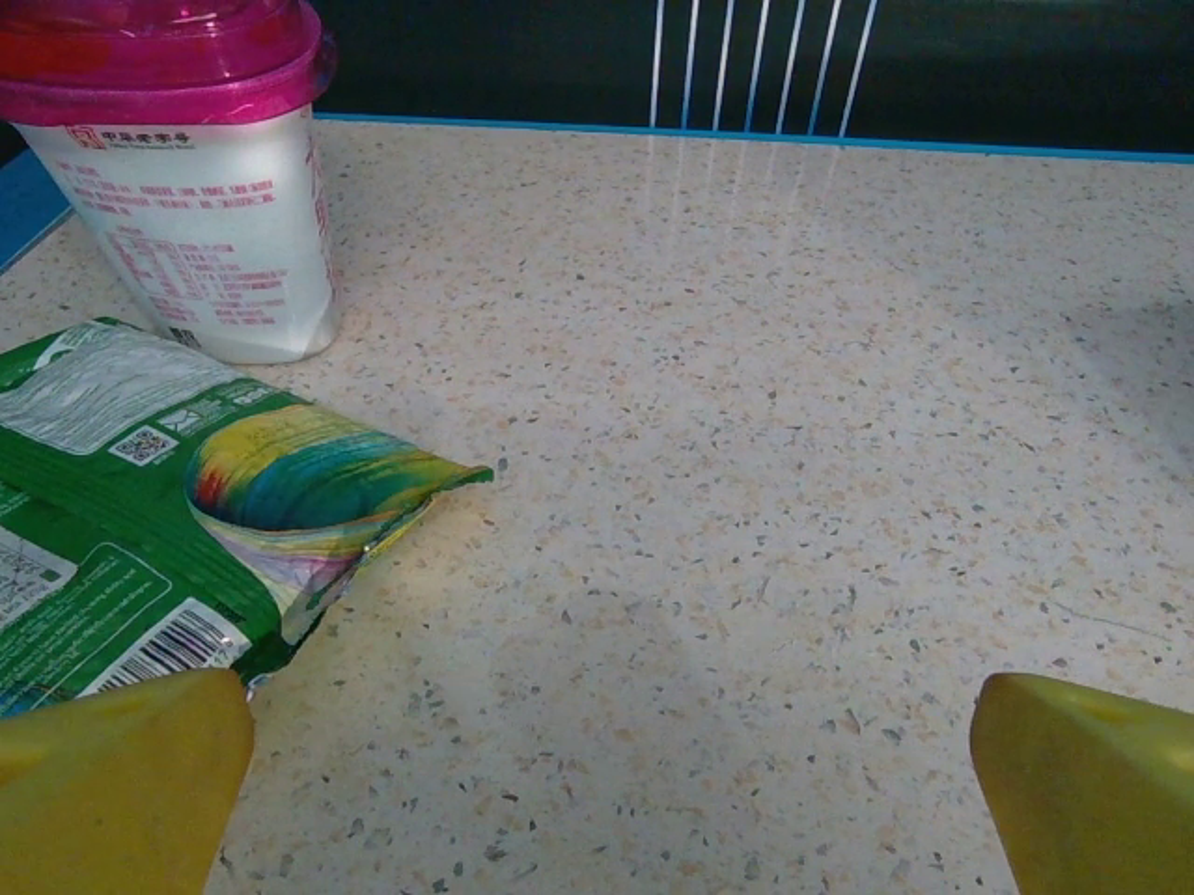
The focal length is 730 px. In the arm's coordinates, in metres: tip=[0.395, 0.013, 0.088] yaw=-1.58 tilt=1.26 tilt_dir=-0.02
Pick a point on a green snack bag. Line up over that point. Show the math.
Green snack bag: at (189, 508)
Going straight down, the gripper lands at: (593, 882)
Offset right in the image: about -0.100 m
Offset up in the image: about 0.069 m
Image right, in the arm's axes = (cos(yaw), sin(yaw)) = (cos(-1.58), sin(-1.58)) = (-0.009, -1.000)
Image up, in the arm's axes = (-sin(yaw), cos(yaw)) = (1.000, -0.009)
Move = offset right * image right + offset up * image up = -0.100 * (-0.009, -1.000) + 0.069 * (1.000, -0.009) = (0.070, 0.099) m
New position = tip + move = (0.395, 0.013) + (0.070, 0.099) = (0.465, 0.112) m
Distance to move = sqrt(0.070^2 + 0.099^2) = 0.121 m
Lined up already (within 0.02 m)? 0.121 >= 0.02, so no
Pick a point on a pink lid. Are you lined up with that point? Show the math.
Pink lid: at (81, 60)
Going straight down, the gripper lands at: (593, 882)
Offset right in the image: about -0.130 m
Offset up in the image: about 0.148 m
Image right, in the arm's axes = (cos(yaw), sin(yaw)) = (cos(-1.58), sin(-1.58)) = (-0.009, -1.000)
Image up, in the arm's axes = (-sin(yaw), cos(yaw)) = (1.000, -0.009)
Move = offset right * image right + offset up * image up = -0.130 * (-0.009, -1.000) + 0.148 * (1.000, -0.009) = (0.149, 0.129) m
New position = tip + move = (0.395, 0.013) + (0.149, 0.129) = (0.544, 0.142) m
Distance to move = sqrt(0.149^2 + 0.129^2) = 0.197 m
Lined up (within 0.02 m)? 0.197 >= 0.02, so no
